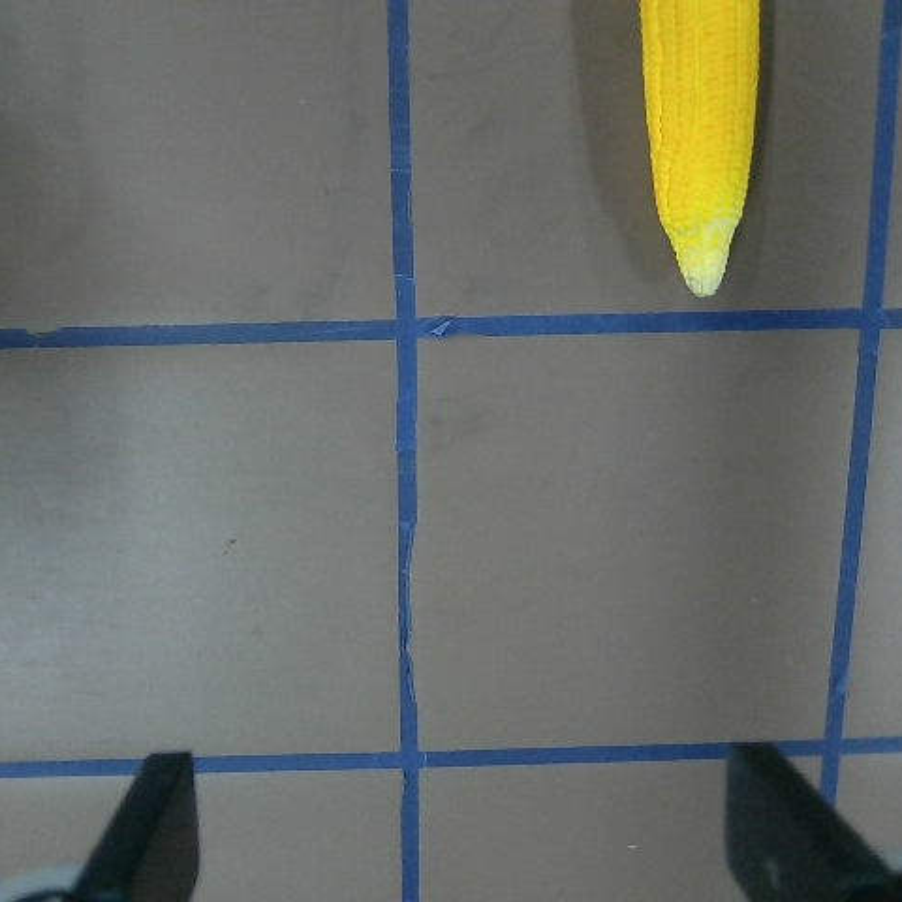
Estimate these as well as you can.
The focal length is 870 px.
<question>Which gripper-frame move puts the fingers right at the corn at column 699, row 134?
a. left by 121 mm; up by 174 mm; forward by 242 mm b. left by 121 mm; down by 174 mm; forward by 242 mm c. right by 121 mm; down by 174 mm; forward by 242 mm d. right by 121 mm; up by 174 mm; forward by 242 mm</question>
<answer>d</answer>
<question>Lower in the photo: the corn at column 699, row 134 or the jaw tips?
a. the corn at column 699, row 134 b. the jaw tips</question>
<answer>b</answer>
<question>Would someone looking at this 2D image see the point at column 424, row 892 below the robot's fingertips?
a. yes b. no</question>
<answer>a</answer>
